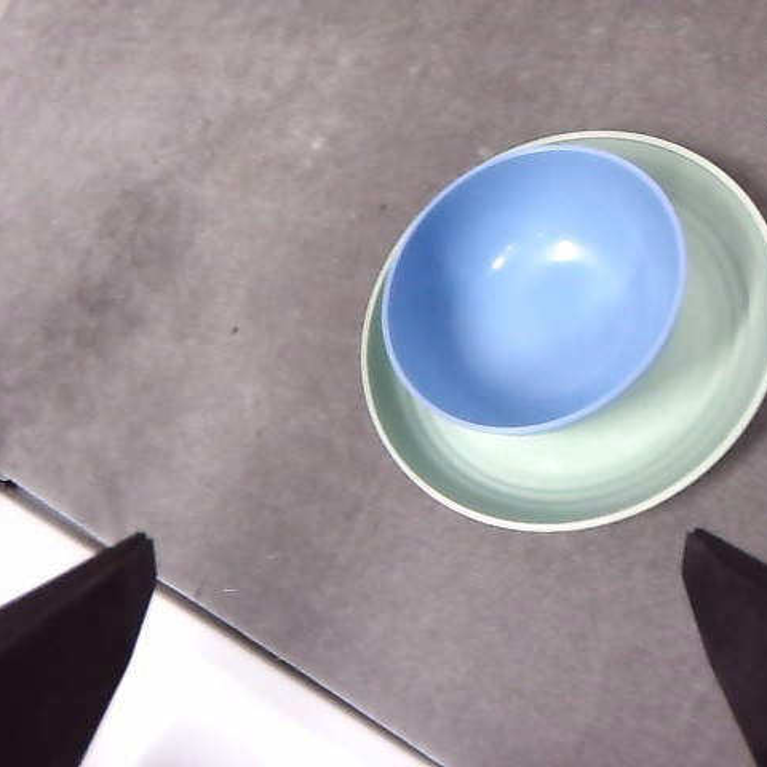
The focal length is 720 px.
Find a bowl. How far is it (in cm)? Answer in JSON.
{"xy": [534, 286], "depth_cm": 37.2}
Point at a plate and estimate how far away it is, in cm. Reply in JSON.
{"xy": [694, 416], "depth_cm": 31.5}
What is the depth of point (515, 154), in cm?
34.6
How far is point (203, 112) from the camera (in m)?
0.54
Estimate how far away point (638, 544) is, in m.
0.32
